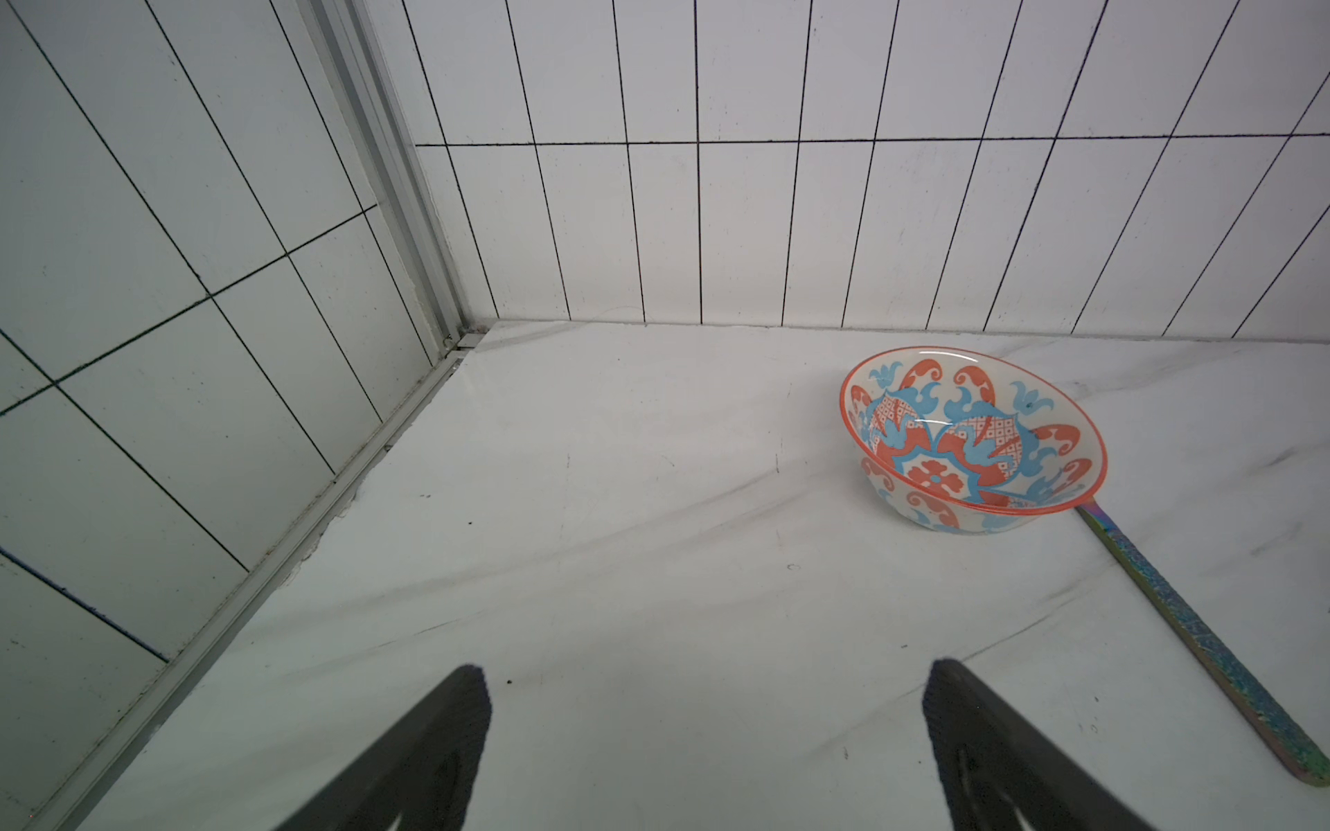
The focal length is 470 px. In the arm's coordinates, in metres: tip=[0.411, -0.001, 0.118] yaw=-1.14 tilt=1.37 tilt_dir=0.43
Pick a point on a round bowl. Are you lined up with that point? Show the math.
Round bowl: at (981, 448)
Going straight down, the gripper lands at: (694, 830)
Offset right in the picture ≈ 0.168 m
Offset up in the picture ≈ 0.158 m
Picture right, in the arm's axes = (cos(yaw), sin(yaw)) = (cos(-1.14), sin(-1.14)) = (0.418, -0.909)
Picture up, in the arm's axes = (-sin(yaw), cos(yaw)) = (0.909, 0.418)
Move = offset right * picture right + offset up * picture up = 0.168 * (0.418, -0.909) + 0.158 * (0.909, 0.418) = (0.214, -0.087) m
Target = tip + move = (0.411, -0.001) + (0.214, -0.087) = (0.625, -0.088) m
Length of the move = sqrt(0.214^2 + (-0.087)^2) = 0.231 m
Lined up (within 0.02 m)? 0.231 >= 0.02, so no
